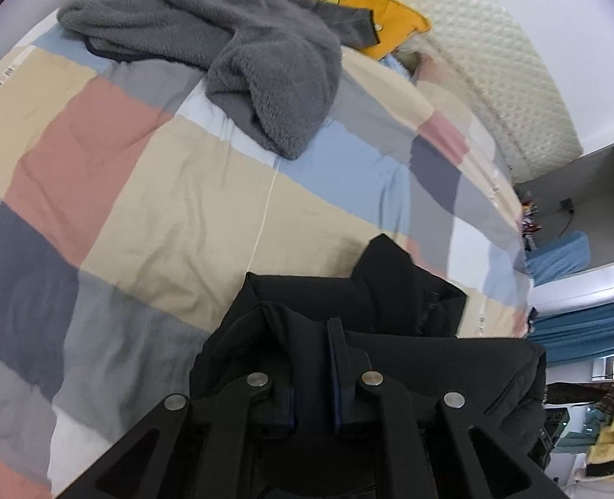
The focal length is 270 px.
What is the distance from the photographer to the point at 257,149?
1.143ft

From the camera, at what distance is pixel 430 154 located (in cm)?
56.9

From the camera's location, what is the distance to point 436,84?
676 millimetres

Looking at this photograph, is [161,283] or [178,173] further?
[178,173]

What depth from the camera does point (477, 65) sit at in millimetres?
666

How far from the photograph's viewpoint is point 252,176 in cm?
33.3

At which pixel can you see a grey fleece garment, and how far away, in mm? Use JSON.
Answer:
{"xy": [235, 46], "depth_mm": 285}

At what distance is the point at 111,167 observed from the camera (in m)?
0.24

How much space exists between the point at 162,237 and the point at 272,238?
0.13 meters

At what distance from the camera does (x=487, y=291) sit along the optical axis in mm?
585

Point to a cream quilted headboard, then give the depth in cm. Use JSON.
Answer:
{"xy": [486, 68], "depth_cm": 65.5}

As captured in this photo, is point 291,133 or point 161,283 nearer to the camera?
point 161,283

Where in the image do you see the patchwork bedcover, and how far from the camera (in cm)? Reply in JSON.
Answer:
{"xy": [148, 181], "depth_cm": 25.7}

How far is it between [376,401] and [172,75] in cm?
43.6

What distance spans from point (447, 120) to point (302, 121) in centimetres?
48.7

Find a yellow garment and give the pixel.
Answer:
[356,3]

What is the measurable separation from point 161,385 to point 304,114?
38.2 centimetres

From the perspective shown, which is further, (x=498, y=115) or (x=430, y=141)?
(x=498, y=115)

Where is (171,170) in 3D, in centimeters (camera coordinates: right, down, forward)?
(-15.9, -9.3, 27.5)

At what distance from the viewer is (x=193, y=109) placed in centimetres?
30.8

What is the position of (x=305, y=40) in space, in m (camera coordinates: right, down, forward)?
(-0.003, -0.340, 0.334)

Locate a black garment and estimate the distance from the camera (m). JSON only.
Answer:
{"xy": [400, 302], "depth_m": 0.295}
